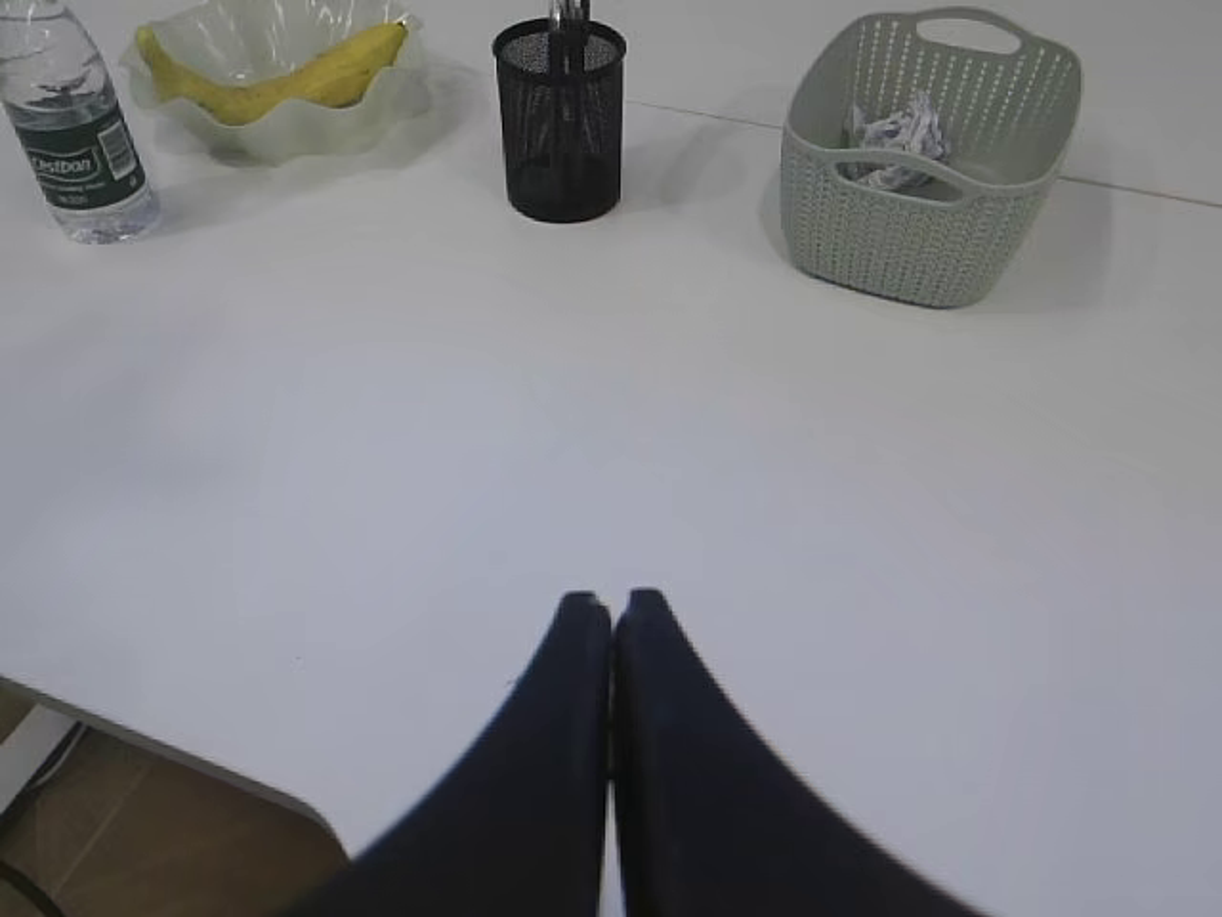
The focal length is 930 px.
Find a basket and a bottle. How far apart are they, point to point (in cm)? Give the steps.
Basket: at (930, 247), depth ~ 52.1 cm
Bottle: at (58, 90), depth ~ 54.9 cm
Gap across the image ~ 50.8 cm
Depth gap = 54.9 - 52.1 = 2.8 cm
Distance = sqrt(gap across the image**2 + depth gap**2) = sqrt(50.8**2 + 2.8**2) = 50.9 cm
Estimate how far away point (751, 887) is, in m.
0.061
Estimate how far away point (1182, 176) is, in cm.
66.4
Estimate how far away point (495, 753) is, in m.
0.080
